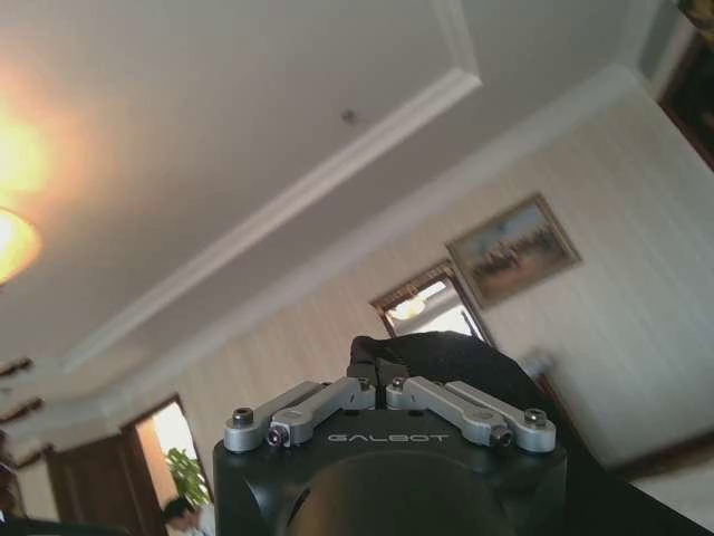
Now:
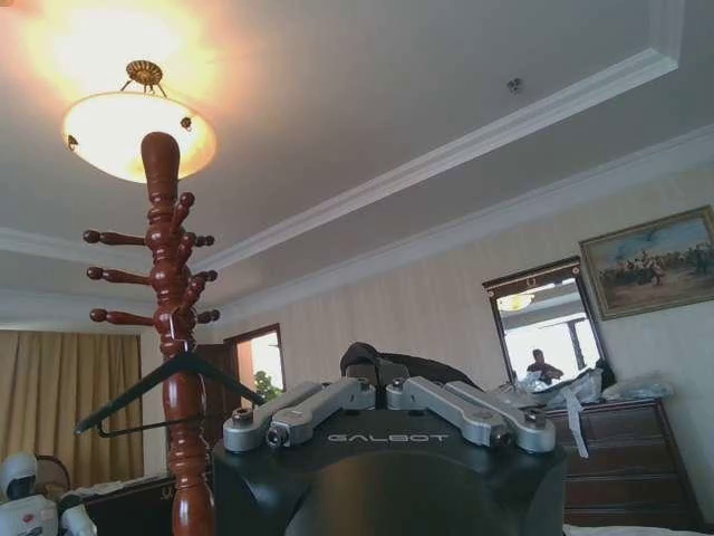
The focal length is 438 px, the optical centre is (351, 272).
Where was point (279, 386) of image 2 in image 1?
[194, 458]
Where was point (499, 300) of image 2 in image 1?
[391, 313]
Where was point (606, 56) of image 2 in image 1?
[421, 80]
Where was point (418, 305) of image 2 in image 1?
[316, 338]
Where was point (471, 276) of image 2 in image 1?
[358, 297]
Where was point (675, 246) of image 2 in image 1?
[522, 232]
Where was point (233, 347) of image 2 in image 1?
[133, 433]
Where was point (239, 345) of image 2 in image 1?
[139, 428]
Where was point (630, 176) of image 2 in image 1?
[473, 177]
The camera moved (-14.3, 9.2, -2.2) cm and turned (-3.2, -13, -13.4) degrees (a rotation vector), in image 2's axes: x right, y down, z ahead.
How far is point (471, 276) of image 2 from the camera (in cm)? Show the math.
In image 1: (358, 297)
Lens distortion: small
Without the rotation = (358, 297) rotated by (3.2, 13, 13.4) degrees = (455, 286)
Parallax in x = 455 - 471 = -16 px
Pixels from centre = 455 - 351 = 104 px
Depth = (focal length * move right - pixels from centre * move ahead) / parallax = (438 * (-14.3) - 104 * (-2.2)) / (-16) = (-6263.4 - (-228.8)) / (-16) = -6034.6 / (-16) = 377.2 cm
